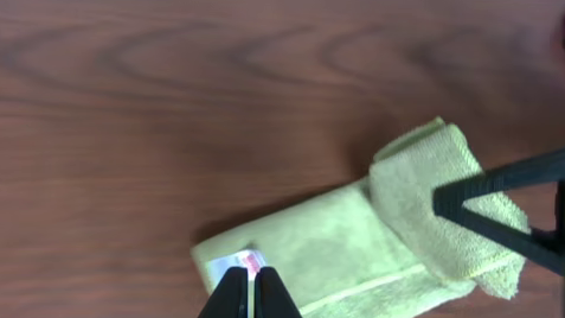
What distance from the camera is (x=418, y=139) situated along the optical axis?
0.828ft

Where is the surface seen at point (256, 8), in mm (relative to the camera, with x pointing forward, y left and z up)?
(391, 27, 154)

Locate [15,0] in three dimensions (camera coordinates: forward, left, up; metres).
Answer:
(0.322, 0.241, 0.143)

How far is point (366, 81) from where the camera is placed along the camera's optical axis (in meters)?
0.394

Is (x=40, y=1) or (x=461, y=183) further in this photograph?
(x=40, y=1)

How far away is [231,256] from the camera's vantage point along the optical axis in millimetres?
270

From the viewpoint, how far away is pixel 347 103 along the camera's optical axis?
37.7 centimetres

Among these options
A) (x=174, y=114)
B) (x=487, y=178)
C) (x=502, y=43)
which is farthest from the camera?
(x=502, y=43)

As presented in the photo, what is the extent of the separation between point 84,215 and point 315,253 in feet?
0.566

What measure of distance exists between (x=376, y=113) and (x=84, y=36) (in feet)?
0.922

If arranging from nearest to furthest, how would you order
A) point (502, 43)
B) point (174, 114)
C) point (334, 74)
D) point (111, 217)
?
point (111, 217)
point (174, 114)
point (334, 74)
point (502, 43)

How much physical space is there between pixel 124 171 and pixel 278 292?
25.1cm

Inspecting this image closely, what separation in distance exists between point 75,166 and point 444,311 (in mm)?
318

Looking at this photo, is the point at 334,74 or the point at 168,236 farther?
the point at 334,74

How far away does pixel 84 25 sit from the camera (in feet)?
1.088

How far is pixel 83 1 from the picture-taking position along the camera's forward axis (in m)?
0.340

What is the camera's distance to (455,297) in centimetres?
31.4

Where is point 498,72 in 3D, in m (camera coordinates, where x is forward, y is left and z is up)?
(0.448, -0.240, 0.097)

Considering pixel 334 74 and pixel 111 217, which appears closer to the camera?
pixel 111 217

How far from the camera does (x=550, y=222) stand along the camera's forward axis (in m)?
0.389

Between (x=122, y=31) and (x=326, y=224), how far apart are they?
24.9 centimetres

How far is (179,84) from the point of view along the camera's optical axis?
33.6 centimetres

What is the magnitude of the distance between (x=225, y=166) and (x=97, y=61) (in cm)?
14.7
